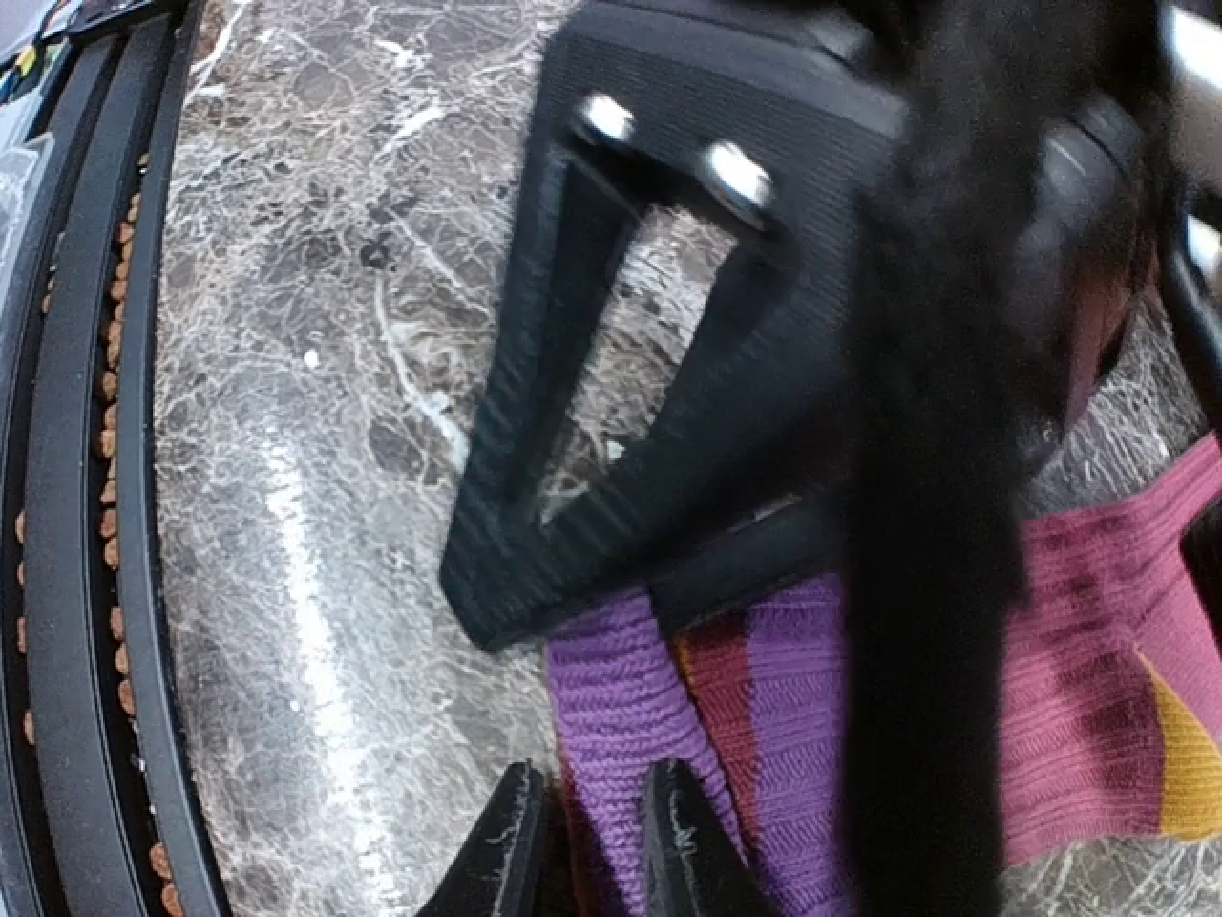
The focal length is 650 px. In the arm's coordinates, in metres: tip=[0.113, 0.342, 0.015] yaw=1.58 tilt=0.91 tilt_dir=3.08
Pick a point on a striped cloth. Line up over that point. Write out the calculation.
Striped cloth: pixel (1114, 667)
Going straight down, the gripper lands at: (594, 791)
Error right in the picture ≈ 0.115 m
Error up in the picture ≈ 0.011 m
Picture right, in the arm's axes = (cos(yaw), sin(yaw)) = (cos(1.58), sin(1.58)) = (-0.009, 1.000)
Picture up, in the arm's axes = (-sin(yaw), cos(yaw)) = (-1.000, -0.009)
Move = error right * picture right + error up * picture up = 0.115 * (-0.009, 1.000) + 0.011 * (-1.000, -0.009) = (-0.012, 0.115) m
Goal = tip + move = (0.113, 0.342) + (-0.012, 0.115) = (0.101, 0.457) m
Distance to move = sqrt((-0.012)^2 + 0.115^2) = 0.116 m
Already lined up (within 0.02 m)? 0.116 >= 0.02, so no
